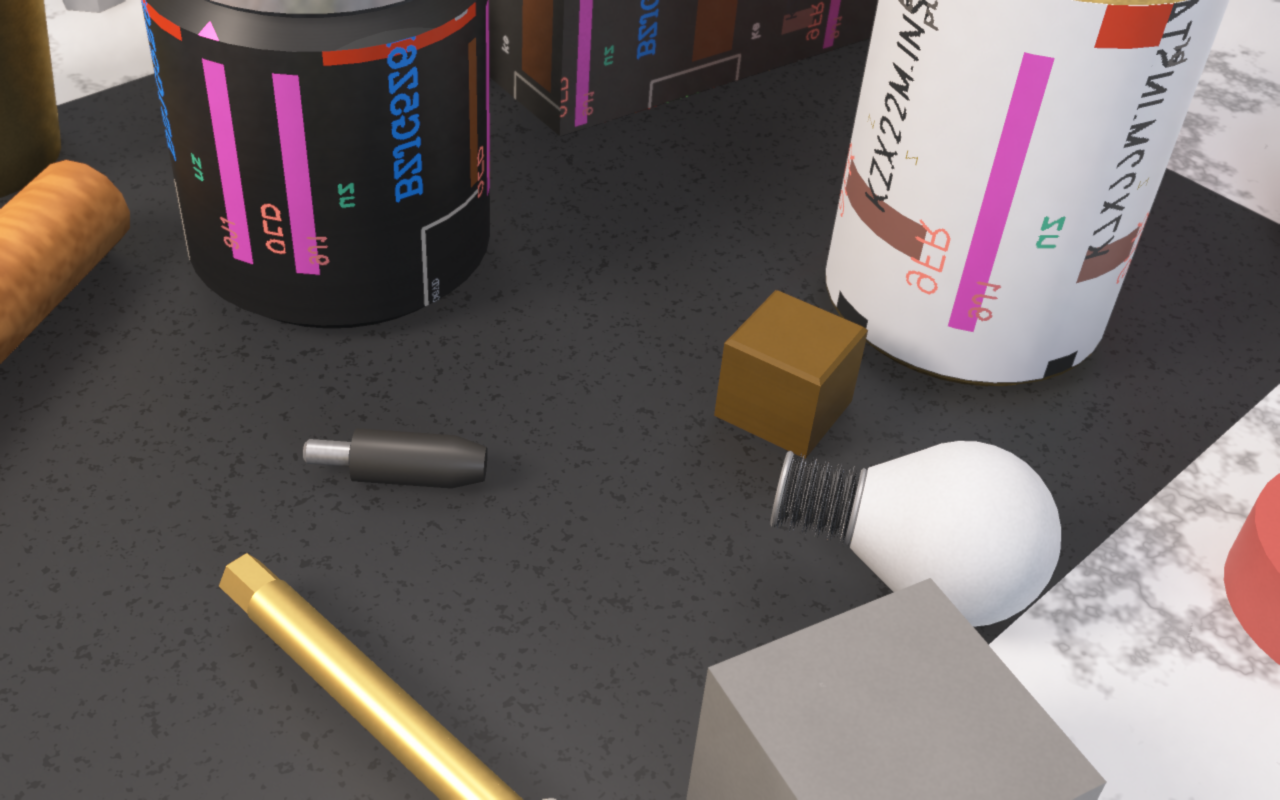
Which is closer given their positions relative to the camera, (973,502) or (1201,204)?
(973,502)

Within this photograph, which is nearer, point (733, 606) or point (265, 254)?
point (733, 606)

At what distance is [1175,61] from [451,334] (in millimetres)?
178

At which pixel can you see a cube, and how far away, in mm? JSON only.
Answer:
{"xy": [789, 372], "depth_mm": 311}

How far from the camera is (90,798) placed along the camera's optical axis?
0.248 meters

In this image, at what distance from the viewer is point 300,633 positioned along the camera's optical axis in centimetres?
26.1

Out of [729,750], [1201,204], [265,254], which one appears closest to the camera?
[729,750]

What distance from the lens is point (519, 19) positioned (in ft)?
1.360

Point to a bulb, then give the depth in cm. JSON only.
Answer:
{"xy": [937, 522], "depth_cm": 26.8}

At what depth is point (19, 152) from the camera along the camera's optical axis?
0.375m

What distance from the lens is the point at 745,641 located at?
0.284 m

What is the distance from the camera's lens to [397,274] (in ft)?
1.101

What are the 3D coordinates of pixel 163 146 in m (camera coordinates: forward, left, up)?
(0.403, 0.138, 0.074)

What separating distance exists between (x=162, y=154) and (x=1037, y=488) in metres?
0.265

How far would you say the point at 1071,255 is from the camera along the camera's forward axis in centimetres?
31.8

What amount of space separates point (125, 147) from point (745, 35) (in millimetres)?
192

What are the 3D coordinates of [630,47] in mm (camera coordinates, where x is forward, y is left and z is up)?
(416, 3, 106)

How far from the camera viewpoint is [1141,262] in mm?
393

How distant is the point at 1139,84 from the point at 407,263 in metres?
0.170
